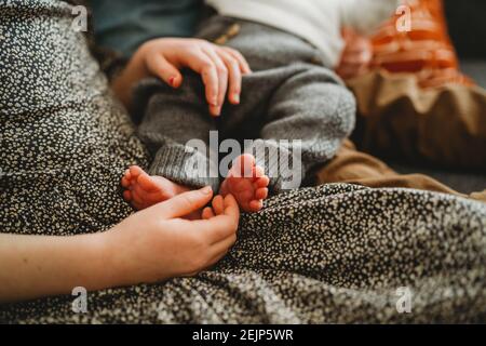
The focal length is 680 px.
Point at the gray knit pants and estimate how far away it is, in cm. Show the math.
Position in the image: (262, 114)
Edge pixels: (139, 133), (349, 92)
Size in pixels = √((349 - 139)² + (133 - 92)²) = 214 px
True size ≈ 23.0 cm
Depth = focal length · true size / size in pixels = 680 · 23.0 / 214 = 73.1 cm
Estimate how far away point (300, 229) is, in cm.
61.1
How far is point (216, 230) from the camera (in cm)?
60.5
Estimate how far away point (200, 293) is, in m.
0.584
